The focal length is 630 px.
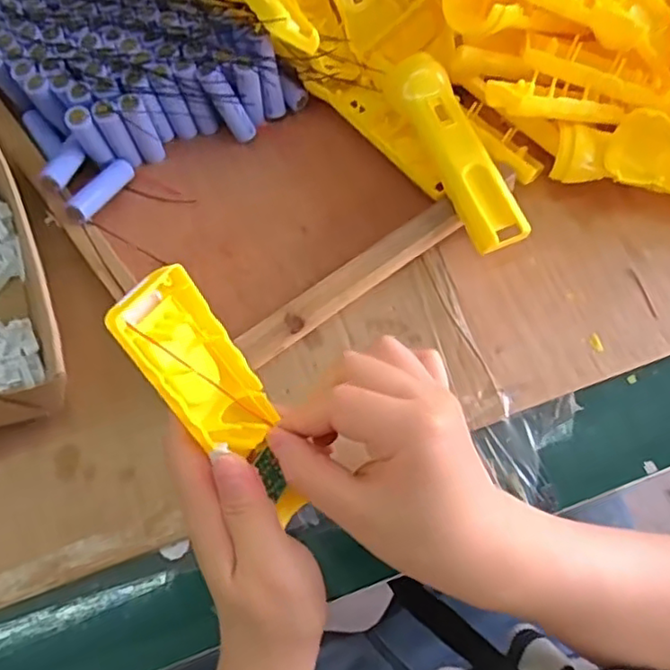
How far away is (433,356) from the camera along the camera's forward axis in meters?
0.330

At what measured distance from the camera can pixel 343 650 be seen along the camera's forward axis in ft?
1.707

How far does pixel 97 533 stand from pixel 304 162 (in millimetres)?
315

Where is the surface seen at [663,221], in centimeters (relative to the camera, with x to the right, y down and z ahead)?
(26.2, -9.1, 49.5)

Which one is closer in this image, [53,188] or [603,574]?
[603,574]

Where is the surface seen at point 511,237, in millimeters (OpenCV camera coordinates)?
(128, -70, 453)

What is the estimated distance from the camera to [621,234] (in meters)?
0.498

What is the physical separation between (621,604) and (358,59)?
428mm

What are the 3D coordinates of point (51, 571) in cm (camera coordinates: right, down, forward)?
(-18.1, 15.1, 41.1)

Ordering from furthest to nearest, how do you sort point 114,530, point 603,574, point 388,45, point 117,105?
point 388,45
point 117,105
point 114,530
point 603,574

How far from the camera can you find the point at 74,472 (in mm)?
431

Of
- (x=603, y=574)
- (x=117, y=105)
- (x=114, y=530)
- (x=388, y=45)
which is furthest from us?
(x=388, y=45)

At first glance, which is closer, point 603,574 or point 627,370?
point 603,574

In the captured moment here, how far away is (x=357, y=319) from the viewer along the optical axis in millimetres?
464

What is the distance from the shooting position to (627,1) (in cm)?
47.1

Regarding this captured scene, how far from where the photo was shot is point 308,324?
0.442m

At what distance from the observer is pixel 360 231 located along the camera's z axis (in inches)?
19.11

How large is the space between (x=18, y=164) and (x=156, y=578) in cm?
33.3

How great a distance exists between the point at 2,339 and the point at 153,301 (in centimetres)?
21.9

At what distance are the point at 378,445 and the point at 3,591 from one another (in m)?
0.290

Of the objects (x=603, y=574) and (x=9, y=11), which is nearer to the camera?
(x=603, y=574)

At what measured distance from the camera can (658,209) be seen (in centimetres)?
49.8

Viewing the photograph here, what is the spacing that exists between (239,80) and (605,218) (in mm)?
308
